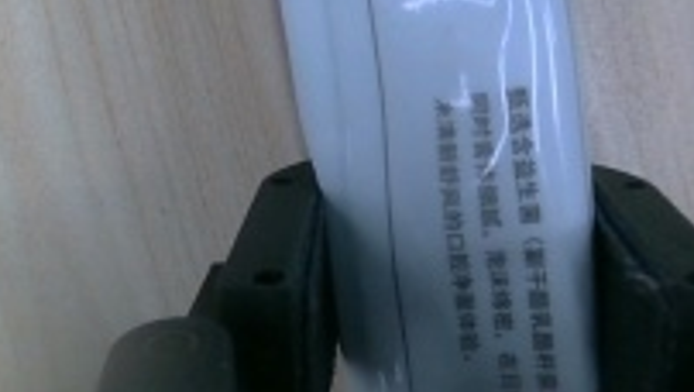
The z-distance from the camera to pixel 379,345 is 8 cm.
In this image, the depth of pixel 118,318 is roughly 12 cm.
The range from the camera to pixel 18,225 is 11 cm.
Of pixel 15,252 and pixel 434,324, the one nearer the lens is pixel 434,324.
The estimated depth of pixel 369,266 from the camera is 8 cm.
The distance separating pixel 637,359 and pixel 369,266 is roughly 3 cm.
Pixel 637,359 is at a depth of 7 cm.
